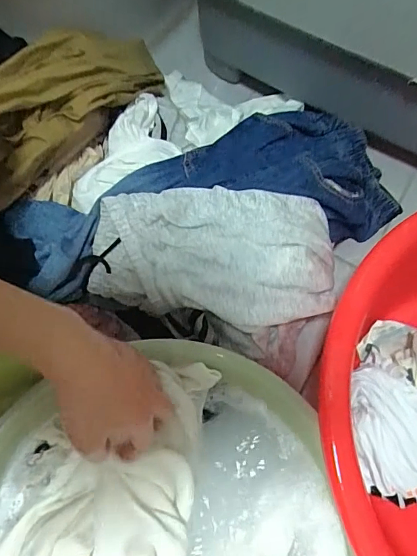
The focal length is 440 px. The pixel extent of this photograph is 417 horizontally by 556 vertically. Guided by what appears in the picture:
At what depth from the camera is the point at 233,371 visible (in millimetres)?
458

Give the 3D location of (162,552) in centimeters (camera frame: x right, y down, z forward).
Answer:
(-4.2, 24.7, 40.8)

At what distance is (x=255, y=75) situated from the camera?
673 millimetres

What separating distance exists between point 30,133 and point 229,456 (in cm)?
42.6

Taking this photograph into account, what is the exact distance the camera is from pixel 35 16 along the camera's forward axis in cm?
57.9

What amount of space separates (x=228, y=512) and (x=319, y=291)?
251mm

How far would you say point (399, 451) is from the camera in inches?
18.24

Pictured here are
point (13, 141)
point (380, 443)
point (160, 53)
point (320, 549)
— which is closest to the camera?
point (320, 549)

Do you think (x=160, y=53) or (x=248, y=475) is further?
(x=160, y=53)

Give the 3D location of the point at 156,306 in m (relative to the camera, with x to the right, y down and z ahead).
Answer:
(-0.061, 0.033, 0.520)

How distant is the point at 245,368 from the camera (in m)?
0.457

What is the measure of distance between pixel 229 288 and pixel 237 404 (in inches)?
4.82

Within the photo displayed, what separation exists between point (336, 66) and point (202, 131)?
195 millimetres

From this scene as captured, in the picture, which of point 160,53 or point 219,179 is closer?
point 219,179

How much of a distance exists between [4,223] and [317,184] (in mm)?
394

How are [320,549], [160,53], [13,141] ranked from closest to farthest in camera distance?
[320,549] < [13,141] < [160,53]

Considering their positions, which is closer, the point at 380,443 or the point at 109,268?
the point at 380,443

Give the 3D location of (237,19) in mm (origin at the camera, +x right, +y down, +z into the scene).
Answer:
(42, -367, 607)

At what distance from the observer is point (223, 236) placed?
0.515 meters

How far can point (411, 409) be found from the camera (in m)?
0.467

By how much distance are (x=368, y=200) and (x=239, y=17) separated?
0.313 m

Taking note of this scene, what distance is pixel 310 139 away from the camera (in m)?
0.595

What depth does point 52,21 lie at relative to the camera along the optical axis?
0.571m
